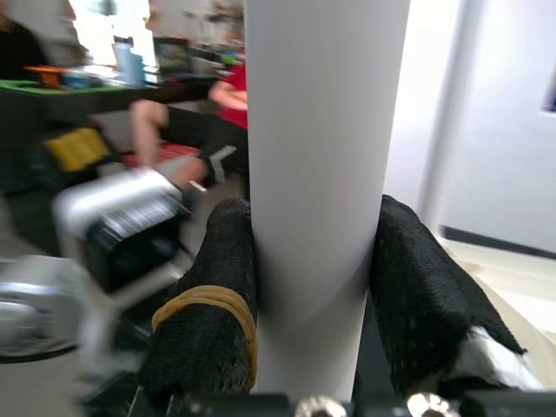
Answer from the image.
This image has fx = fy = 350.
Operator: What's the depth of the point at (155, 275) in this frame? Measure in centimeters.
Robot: approximately 17.1 cm
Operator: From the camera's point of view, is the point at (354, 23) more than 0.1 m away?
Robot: no
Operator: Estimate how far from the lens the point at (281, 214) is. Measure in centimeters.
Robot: approximately 7.4 cm
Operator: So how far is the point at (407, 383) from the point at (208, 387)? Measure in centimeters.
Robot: approximately 3.6 cm
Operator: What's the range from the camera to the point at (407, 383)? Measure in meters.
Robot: approximately 0.065 m
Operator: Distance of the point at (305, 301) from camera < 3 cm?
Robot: no
